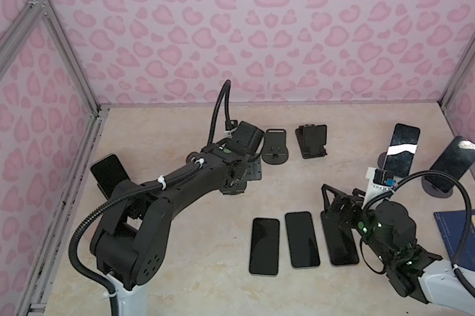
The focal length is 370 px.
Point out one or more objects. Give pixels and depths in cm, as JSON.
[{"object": "black phone", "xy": [302, 237], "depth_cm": 92.9}, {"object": "black phone on folding stand", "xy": [339, 237], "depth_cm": 102.2}, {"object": "black phone", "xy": [456, 159], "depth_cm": 94.2}, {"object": "black phone", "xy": [402, 145], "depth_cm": 102.7}, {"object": "round stand", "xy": [432, 189], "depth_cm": 102.6}]
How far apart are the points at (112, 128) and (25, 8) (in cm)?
41.6
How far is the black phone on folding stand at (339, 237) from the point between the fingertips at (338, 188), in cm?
22.9
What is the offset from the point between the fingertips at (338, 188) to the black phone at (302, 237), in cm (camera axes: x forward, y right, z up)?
6.6, -7.5, -13.4
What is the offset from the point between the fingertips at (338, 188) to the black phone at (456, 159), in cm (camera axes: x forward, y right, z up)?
8.0, 32.1, 6.3
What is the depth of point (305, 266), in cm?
88.3
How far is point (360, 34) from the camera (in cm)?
106.8
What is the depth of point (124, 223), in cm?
55.2
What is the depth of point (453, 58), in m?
1.144
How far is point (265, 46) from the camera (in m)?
1.099
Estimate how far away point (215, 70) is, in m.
1.157
